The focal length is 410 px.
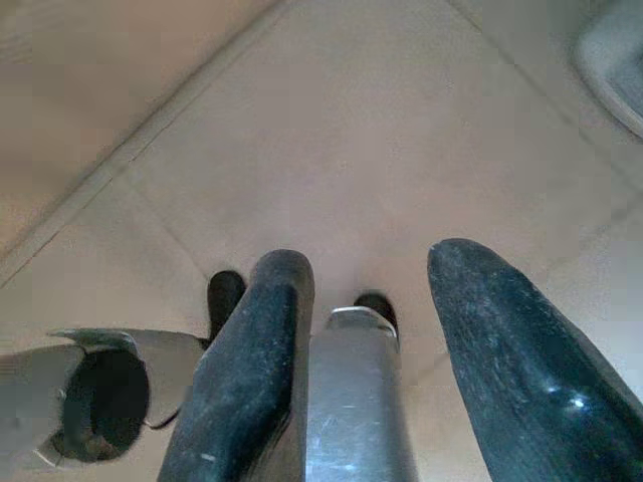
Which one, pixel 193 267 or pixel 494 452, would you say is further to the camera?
pixel 193 267

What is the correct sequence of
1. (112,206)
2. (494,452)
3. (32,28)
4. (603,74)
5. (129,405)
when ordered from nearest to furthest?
(494,452)
(129,405)
(32,28)
(603,74)
(112,206)

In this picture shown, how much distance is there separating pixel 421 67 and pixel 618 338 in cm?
51.3

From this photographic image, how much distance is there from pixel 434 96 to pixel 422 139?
0.070m

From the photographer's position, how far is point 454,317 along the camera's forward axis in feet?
0.266

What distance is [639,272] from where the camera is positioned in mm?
607

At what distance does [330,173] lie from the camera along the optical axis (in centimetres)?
64.6

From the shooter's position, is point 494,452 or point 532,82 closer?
point 494,452

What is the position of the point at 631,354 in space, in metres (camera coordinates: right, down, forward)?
(0.462, 0.177, 0.602)

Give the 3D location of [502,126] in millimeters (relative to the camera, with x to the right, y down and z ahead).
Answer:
(281, -172, 626)

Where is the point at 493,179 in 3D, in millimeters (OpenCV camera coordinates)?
(265, -89, 625)

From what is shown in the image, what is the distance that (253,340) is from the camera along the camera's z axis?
0.061 meters

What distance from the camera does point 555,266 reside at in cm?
61.6

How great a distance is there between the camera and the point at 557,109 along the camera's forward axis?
620 millimetres

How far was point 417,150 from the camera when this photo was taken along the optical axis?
2.083 ft

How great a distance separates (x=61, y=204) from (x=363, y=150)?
20.49 inches

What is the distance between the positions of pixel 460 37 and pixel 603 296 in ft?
1.499

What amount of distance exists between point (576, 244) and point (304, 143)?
448 mm

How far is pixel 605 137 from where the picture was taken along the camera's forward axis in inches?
24.09

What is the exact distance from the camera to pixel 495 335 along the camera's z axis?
2.58 inches

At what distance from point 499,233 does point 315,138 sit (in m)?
0.324

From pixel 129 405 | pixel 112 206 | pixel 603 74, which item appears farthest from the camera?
pixel 112 206

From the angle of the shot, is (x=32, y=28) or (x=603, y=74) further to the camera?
(x=603, y=74)
